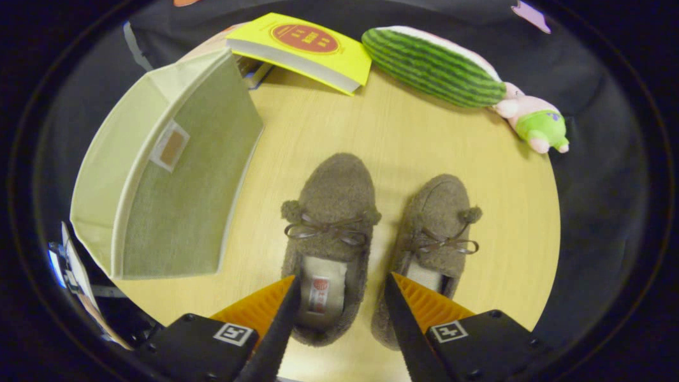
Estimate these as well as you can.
- Tell me the distance between the point at [332, 86] and the table at [385, 136].
- 14.0 centimeters
- camera to the point at [212, 263] distance pls
- 20.7 centimeters
- Depth estimate for the point at [447, 127], please.
- 32.7 centimeters
- Work out how far the point at [387, 135] is from the point at [447, 127].
- 13.0 centimeters
- Depth-wise, the point at [250, 129] or the point at [500, 165]: which comes first?
- the point at [250, 129]
- What's the camera's distance to the table at [385, 136]?
- 30.9 centimeters
